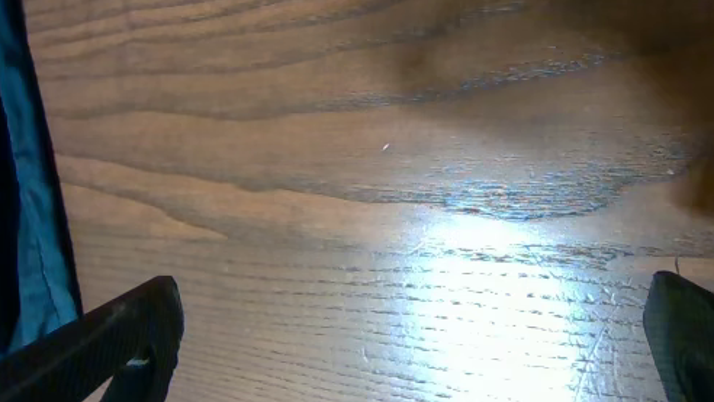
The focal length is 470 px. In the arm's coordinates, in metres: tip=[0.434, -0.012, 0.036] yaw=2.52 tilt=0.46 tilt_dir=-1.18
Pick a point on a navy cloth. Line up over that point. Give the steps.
Navy cloth: pixel (15, 299)
Going straight down, the gripper lands at: (472, 232)
Error right in the picture ≈ -0.253 m
Error up in the picture ≈ -0.081 m
Picture right, in the arm's axes = (cos(yaw), sin(yaw)) = (cos(2.52), sin(2.52)) = (-0.813, 0.582)
Picture up, in the arm's axes = (-sin(yaw), cos(yaw)) = (-0.582, -0.813)
Move = error right × picture right + error up × picture up = -0.253 × (-0.813, 0.582) + (-0.081) × (-0.582, -0.813) = (0.253, -0.081) m
New position = tip + move = (0.434, -0.012) + (0.253, -0.081) = (0.687, -0.093) m
Length of the move = √(0.253² + (-0.081)²) = 0.266 m
Lined up already (within 0.02 m)? 0.266 ≥ 0.02, so no
